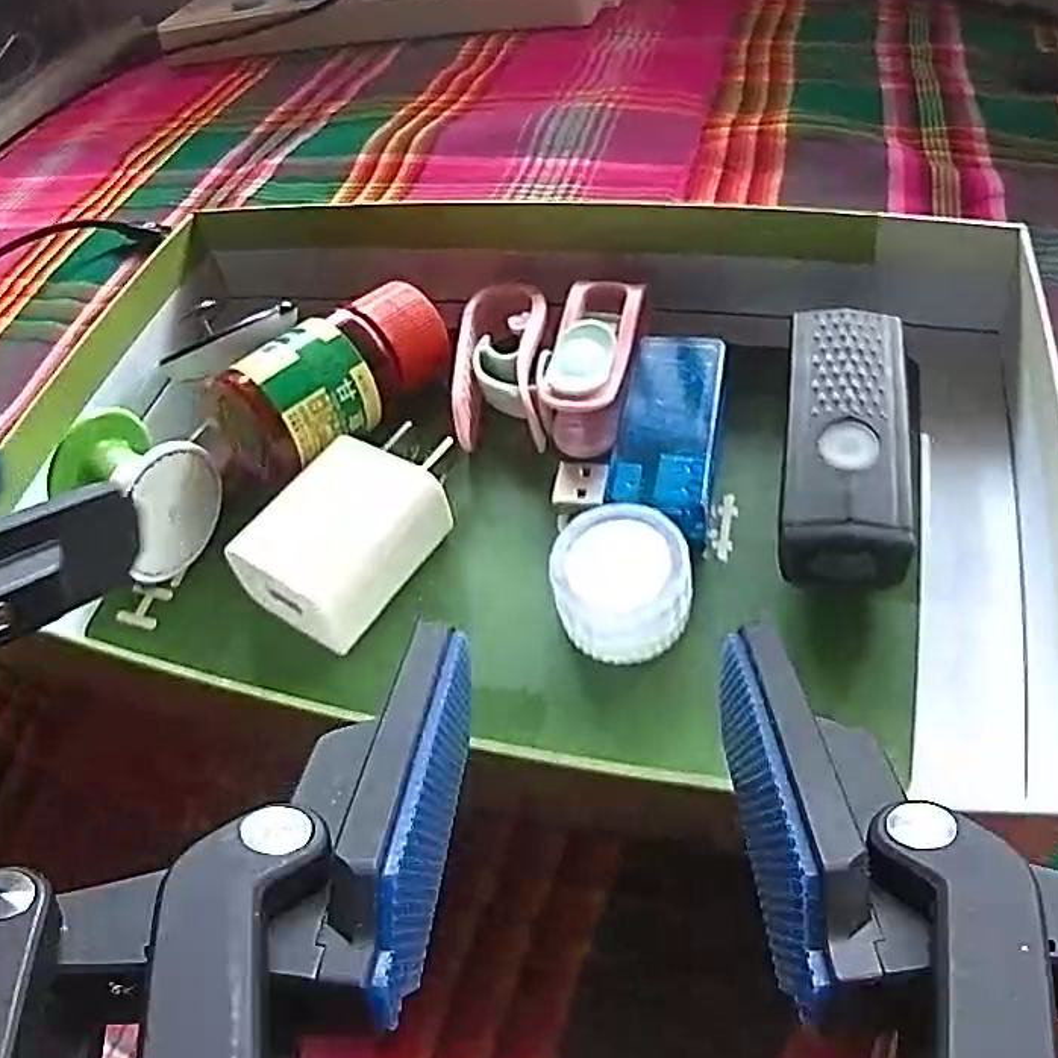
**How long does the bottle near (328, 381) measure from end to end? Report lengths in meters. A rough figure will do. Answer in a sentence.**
Physically, the bottle near (328, 381) is about 0.06 m in length.

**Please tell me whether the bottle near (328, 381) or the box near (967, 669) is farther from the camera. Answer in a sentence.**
In this photo, of the bottle near (328, 381) and the box near (967, 669), the more distant one is the bottle.

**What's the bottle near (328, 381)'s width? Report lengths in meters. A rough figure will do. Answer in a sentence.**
A gripper closing on the bottle near (328, 381) needs an opening of about 0.03 m.

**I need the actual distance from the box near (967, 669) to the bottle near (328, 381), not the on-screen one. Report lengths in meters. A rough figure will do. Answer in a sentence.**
Measured in 3D, the distance from the box near (967, 669) to the bottle near (328, 381) is 0.15 m.

